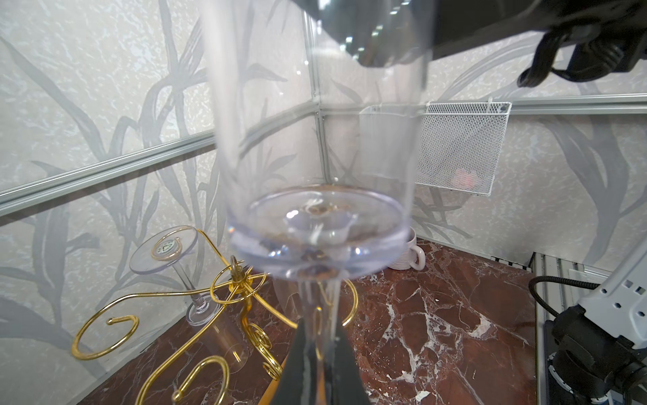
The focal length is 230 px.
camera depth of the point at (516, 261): 66 centimeters
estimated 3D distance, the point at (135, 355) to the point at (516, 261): 102 centimeters
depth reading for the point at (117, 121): 46 centimeters
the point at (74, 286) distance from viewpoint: 46 centimeters
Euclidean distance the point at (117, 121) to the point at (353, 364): 62 centimeters
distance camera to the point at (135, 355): 53 centimeters
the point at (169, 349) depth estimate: 53 centimeters
